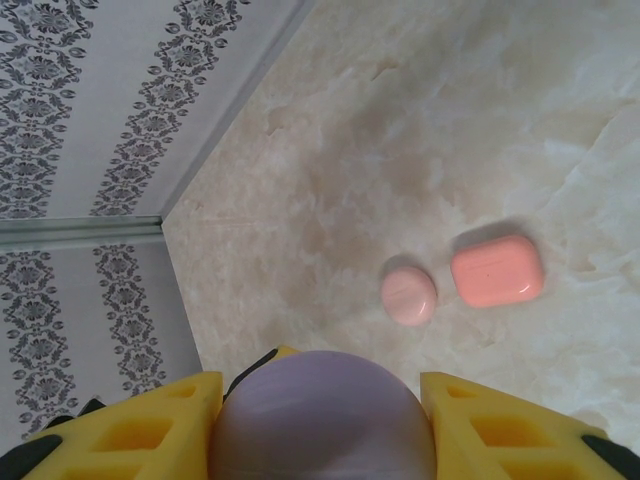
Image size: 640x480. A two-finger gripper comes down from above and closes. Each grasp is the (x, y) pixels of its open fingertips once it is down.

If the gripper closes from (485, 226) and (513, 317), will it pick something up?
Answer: Yes

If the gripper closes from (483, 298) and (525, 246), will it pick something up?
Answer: No

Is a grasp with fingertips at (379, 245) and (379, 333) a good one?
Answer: No

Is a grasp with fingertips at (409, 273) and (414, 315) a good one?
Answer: No

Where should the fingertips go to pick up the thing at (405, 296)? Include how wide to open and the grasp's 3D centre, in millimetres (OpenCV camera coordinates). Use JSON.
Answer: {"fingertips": [[399, 256], [427, 336]], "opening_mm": 70, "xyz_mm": [78, 43, 332]}

